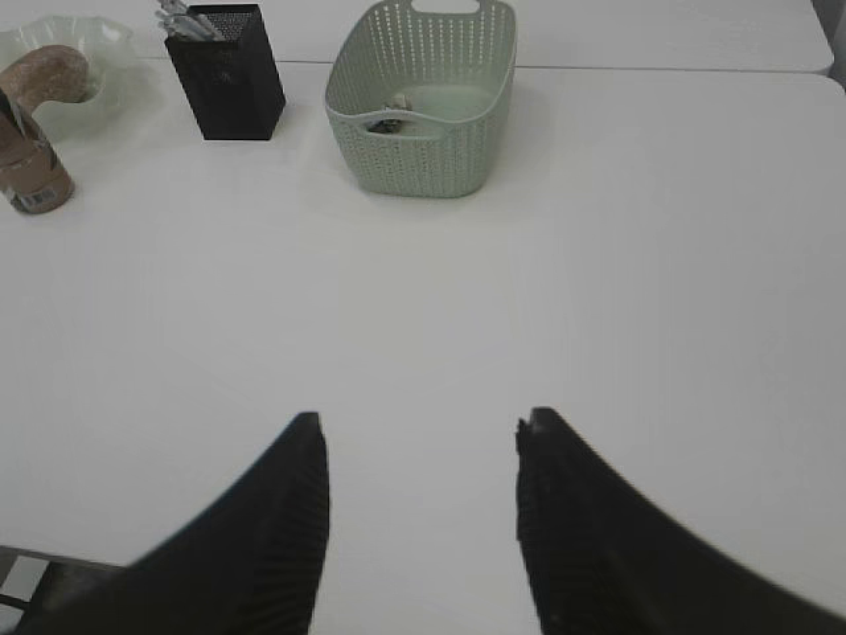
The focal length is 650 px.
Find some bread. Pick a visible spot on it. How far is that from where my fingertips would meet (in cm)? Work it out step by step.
Where the fingertips would meet: pixel (419, 428), depth ~ 12.1 cm
Bread: pixel (50, 73), depth ~ 69.3 cm
Ahead = object depth - fingertip depth = 69.3 - 12.1 = 57.2 cm
Right of the fingertips ~ -39.6 cm
Down from the fingertips ~ -25.7 cm
Distance = sqrt(ahead**2 + right**2 + down**2) = sqrt(57.2**2 + (-39.6)**2 + (-25.7)**2) = 74.2 cm
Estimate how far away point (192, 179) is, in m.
0.63
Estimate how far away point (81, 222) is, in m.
0.60
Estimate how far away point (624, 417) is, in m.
0.43
